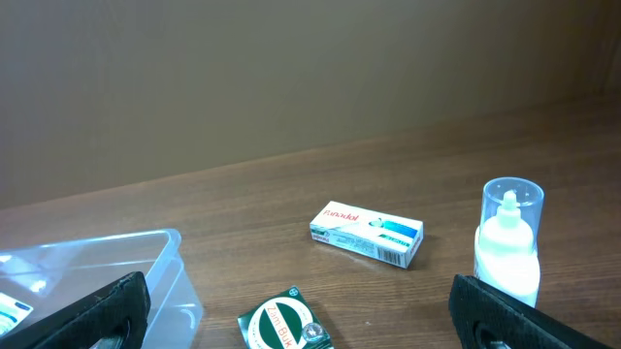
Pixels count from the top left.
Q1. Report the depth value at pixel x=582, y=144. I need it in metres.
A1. 0.447 m.

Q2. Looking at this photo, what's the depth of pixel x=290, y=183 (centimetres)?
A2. 52.6 cm.

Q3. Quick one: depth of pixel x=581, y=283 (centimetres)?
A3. 26.8 cm.

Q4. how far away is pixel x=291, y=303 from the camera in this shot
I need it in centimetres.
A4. 27.8 cm.

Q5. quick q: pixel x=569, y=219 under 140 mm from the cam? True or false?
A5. False.

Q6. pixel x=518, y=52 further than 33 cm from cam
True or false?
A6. True.

